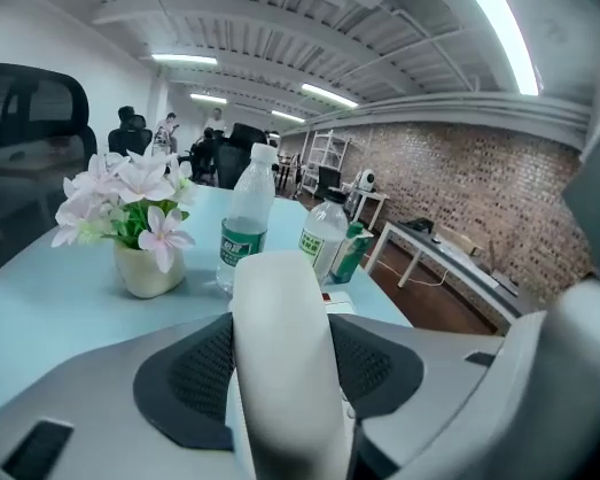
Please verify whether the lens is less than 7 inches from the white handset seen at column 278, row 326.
Yes
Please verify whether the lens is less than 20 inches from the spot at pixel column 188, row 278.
Yes
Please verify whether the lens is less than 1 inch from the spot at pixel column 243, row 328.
No
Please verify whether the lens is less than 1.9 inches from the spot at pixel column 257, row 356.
No
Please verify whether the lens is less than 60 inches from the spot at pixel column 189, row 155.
No
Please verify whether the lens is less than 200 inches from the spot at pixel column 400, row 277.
Yes
